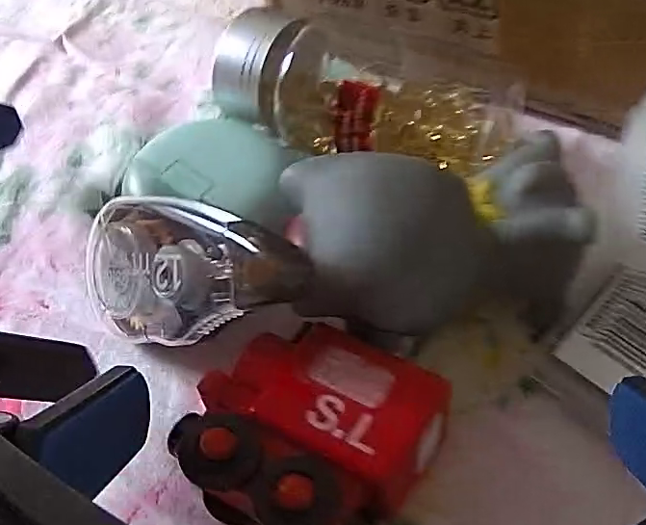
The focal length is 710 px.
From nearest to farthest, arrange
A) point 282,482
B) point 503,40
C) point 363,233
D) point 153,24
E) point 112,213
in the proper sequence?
1. point 282,482
2. point 363,233
3. point 112,213
4. point 503,40
5. point 153,24

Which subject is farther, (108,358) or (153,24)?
(153,24)

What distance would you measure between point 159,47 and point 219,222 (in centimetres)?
15.3

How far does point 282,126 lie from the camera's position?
0.716ft

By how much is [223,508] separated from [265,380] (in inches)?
1.38

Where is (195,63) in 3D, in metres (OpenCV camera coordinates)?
(-0.052, -0.079, 0.277)

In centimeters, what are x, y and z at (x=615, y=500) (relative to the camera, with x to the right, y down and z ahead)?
(7.1, 6.0, 16.0)

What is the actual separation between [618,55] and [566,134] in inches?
1.48

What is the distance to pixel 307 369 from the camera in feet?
0.53

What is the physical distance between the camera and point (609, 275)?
0.616ft

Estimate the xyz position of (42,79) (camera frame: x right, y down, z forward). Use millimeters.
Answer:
(-122, -76, 285)

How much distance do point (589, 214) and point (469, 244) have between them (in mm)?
30

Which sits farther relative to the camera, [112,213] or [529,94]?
[529,94]

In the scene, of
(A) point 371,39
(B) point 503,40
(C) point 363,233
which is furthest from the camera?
(A) point 371,39

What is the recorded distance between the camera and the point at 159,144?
0.733 feet

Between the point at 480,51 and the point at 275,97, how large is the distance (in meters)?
0.07

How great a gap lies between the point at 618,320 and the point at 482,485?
0.186 ft

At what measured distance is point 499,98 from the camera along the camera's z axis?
0.23 m

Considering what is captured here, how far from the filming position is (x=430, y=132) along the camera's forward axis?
0.20 meters

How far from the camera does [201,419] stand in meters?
0.16

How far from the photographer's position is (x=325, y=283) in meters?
0.16

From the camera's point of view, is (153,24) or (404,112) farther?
(153,24)

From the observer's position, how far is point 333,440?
151 mm
